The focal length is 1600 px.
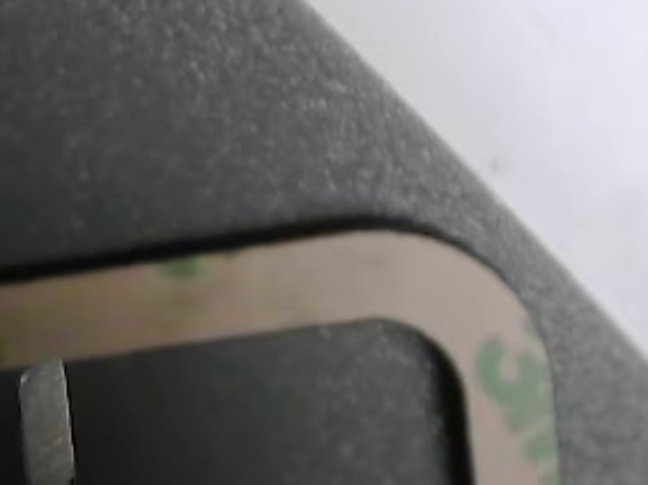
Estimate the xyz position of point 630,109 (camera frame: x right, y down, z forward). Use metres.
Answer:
(0.038, -0.016, 0.192)

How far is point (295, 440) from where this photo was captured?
0.192m

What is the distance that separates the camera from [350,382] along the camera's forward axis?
0.625ft

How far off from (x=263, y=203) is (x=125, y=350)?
0.024 meters

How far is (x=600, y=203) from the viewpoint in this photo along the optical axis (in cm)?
19.4

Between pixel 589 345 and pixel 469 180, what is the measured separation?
26 millimetres

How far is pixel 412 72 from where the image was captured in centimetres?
18.9

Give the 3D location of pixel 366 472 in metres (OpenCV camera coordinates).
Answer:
(0.005, 0.028, 0.194)

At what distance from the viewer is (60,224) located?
0.609 feet

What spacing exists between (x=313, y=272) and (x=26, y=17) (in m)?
0.045

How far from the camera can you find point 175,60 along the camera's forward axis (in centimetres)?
18.3

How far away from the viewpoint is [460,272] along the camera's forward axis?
0.185 metres

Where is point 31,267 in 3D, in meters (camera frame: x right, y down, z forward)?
(-0.035, 0.003, 0.187)

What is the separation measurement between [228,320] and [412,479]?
0.031 meters

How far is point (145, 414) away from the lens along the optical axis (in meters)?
0.189

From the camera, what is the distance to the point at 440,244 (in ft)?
0.607

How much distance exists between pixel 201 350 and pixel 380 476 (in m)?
0.027

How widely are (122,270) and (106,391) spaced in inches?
0.62
